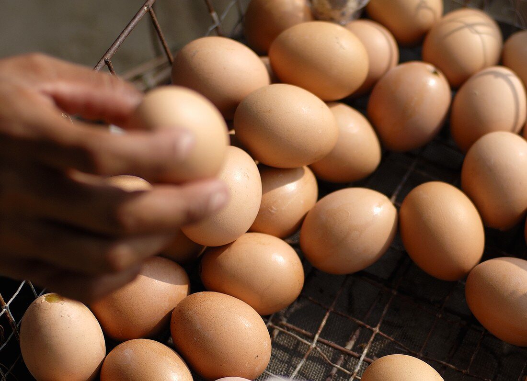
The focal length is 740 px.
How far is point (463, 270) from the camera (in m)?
0.411
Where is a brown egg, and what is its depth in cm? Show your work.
Pixel: (254, 271)
Edges: (201, 262), (303, 281)
Size in pixels = sqrt((303 - 201)^2 + (281 - 262)^2) = 104 px
True size: about 5.5 cm
Depth = focal length * true size / size in pixels = 740 * 5.5 / 104 = 39.1 cm
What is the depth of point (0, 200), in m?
0.276
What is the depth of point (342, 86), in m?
0.440
